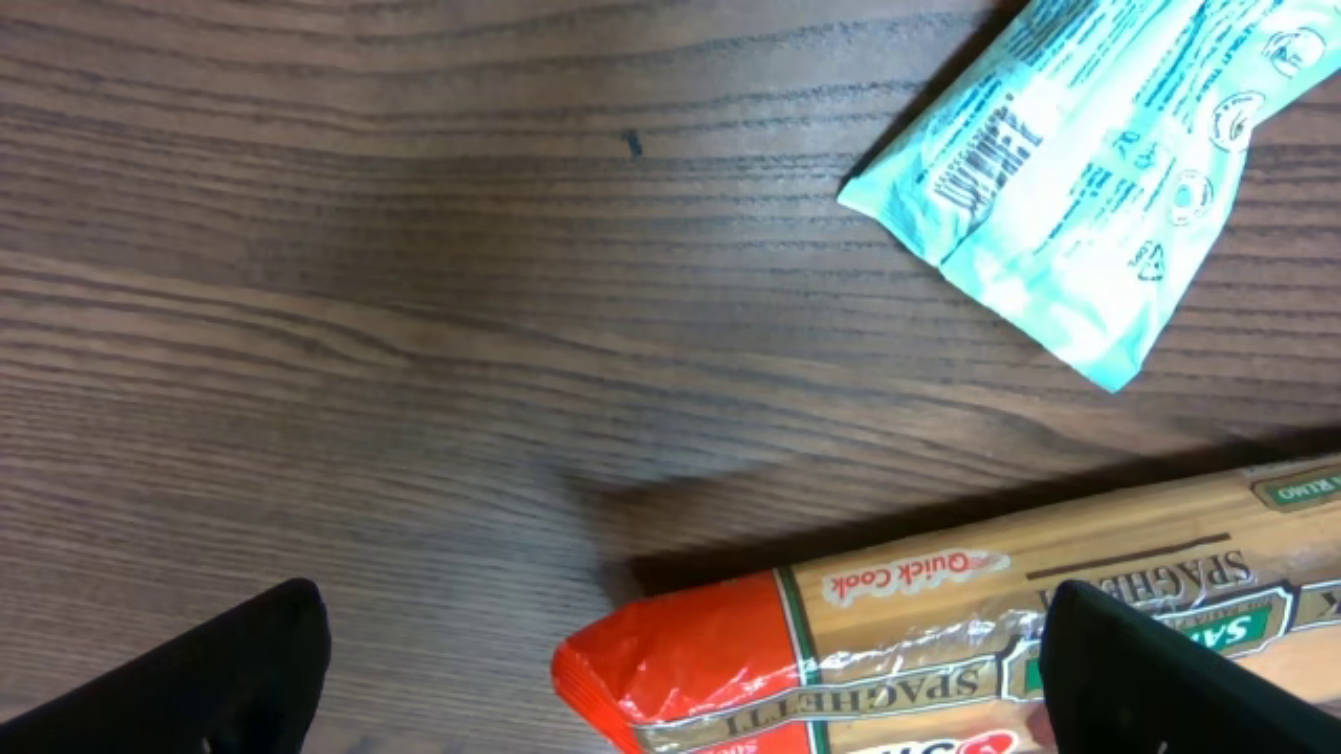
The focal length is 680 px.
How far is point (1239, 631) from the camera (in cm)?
18.0
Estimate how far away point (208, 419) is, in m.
0.21
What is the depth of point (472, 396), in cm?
20.5
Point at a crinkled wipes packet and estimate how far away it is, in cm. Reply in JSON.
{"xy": [1054, 185], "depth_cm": 15.8}
